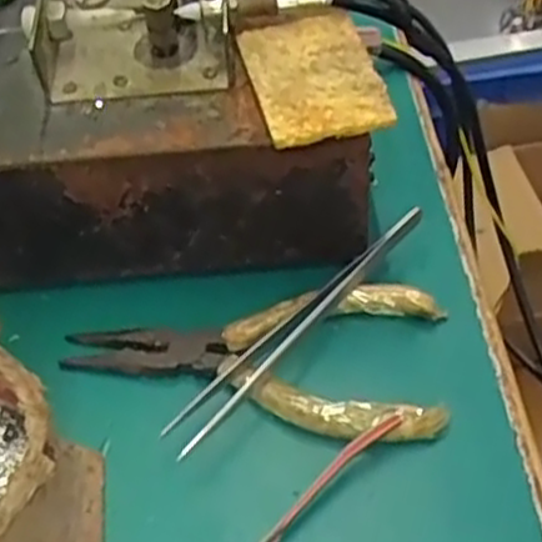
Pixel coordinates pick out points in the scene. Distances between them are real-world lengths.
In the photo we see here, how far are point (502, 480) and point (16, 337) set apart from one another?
17.7 cm

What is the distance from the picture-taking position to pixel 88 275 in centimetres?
33.4

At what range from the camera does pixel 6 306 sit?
13.33 inches

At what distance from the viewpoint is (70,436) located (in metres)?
0.305

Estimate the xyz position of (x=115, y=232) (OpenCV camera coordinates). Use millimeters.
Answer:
(-55, -14, 317)

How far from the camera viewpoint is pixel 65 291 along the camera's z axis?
34.0 centimetres

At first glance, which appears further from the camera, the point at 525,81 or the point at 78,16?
the point at 525,81

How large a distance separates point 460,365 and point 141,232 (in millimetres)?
122

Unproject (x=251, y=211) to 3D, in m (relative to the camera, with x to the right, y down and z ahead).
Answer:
(-0.007, -0.021, 0.313)

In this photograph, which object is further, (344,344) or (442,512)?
(344,344)

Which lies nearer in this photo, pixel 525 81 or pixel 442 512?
pixel 442 512

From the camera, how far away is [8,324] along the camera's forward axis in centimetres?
33.3

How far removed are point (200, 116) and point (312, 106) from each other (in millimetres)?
38

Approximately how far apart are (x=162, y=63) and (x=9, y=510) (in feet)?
0.507

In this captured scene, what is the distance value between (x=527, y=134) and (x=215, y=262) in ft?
2.216

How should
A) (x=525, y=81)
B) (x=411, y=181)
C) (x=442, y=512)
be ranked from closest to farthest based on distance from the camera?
(x=442, y=512) → (x=411, y=181) → (x=525, y=81)

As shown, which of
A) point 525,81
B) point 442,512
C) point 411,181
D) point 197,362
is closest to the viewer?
point 442,512

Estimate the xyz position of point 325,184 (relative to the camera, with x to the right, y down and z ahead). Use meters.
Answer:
(0.019, -0.030, 0.302)

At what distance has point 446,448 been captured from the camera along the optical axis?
0.295 m

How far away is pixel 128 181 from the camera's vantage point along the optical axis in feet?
0.976

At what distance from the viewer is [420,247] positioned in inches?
13.46

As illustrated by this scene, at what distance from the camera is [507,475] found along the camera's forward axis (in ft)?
0.945

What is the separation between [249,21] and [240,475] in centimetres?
15.7
